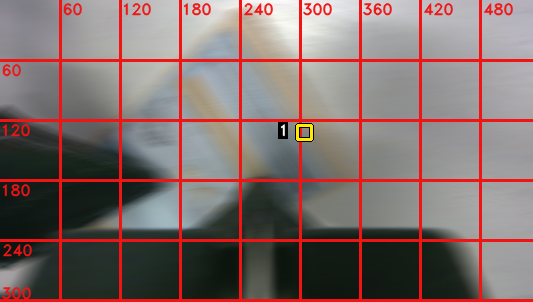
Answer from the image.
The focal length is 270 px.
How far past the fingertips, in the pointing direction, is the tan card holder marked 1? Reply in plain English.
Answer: The approach depth from the fingertips to the tan card holder marked 1 is about 2 cm.
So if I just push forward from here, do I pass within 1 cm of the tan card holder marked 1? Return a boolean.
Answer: false
